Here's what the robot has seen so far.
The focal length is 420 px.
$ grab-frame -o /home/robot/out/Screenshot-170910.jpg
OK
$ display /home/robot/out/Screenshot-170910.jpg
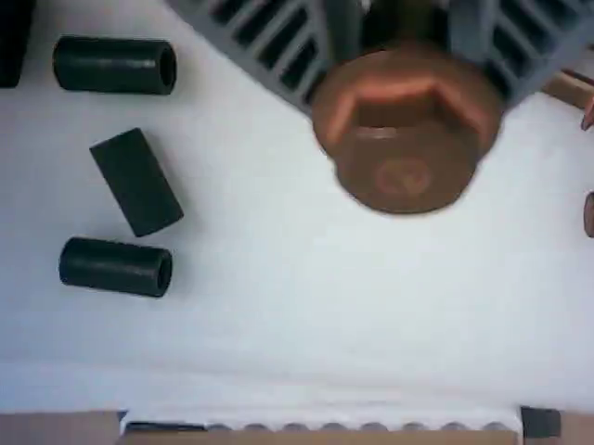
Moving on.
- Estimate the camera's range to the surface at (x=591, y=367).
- 0.262 m
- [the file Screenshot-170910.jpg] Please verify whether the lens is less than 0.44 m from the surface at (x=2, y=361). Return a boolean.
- true
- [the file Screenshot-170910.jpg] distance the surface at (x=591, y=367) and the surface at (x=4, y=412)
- 0.355 m
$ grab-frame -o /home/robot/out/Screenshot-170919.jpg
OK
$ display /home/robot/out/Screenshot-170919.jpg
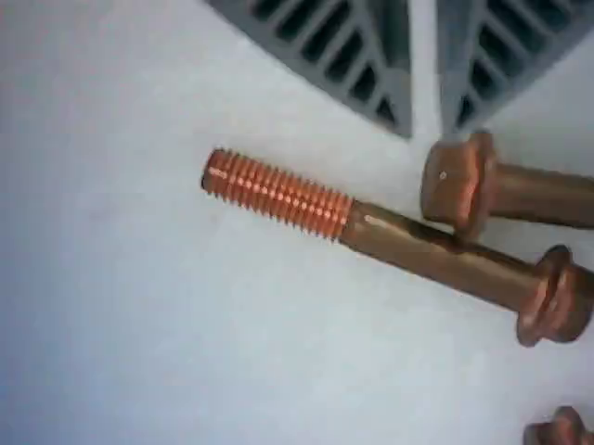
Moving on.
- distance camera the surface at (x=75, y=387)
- 0.162 m
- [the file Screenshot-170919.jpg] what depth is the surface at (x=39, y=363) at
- 0.166 m
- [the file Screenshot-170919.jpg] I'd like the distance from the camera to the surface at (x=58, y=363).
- 0.166 m
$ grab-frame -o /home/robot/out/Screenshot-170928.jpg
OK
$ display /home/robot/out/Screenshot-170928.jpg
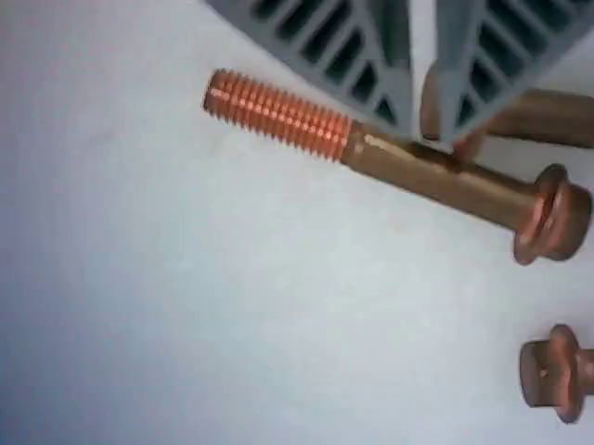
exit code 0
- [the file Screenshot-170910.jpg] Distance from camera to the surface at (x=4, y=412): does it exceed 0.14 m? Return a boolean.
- true
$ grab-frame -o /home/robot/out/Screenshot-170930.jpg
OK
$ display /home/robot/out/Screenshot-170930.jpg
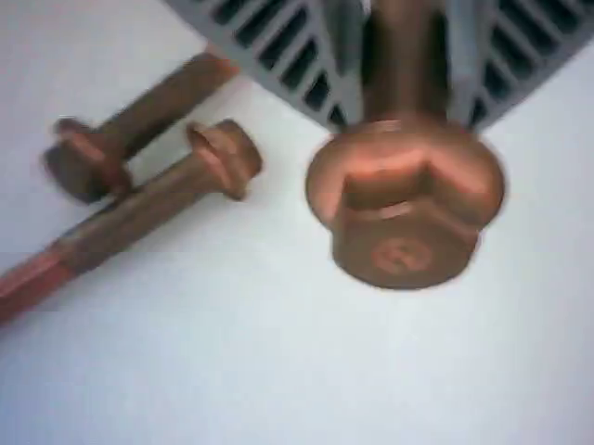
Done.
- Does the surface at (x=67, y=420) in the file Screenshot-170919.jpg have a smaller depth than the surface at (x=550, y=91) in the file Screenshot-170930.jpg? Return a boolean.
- true
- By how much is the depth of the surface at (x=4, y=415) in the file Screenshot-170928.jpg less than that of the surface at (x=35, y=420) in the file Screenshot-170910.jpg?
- 0.077 m
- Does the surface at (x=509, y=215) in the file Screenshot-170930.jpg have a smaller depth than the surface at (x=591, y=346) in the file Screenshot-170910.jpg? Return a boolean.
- true
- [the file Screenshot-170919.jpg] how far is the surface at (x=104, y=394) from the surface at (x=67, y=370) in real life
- 0.019 m
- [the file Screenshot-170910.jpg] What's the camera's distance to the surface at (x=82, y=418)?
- 0.243 m
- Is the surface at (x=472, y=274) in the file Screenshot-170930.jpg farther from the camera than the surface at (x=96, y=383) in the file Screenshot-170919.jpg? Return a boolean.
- true
